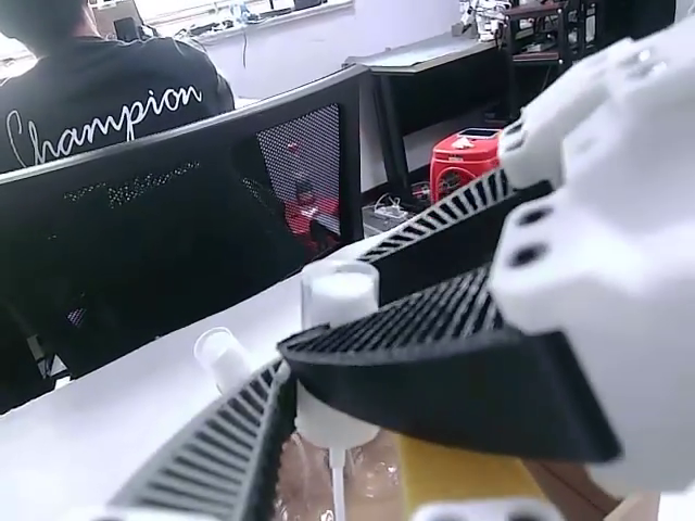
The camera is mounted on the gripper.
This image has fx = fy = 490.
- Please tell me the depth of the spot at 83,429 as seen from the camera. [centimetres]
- 33.5 centimetres
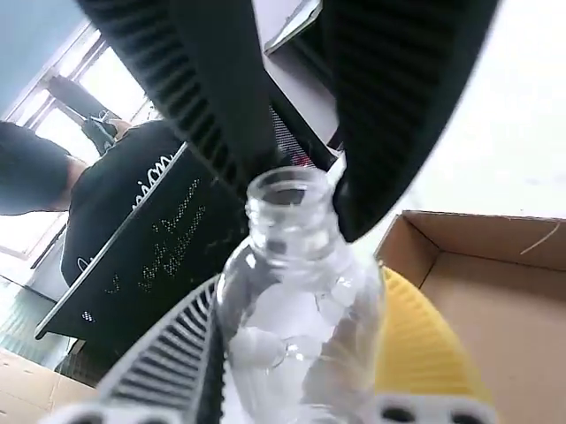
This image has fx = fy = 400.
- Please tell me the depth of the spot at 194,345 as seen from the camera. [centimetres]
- 9.0 centimetres
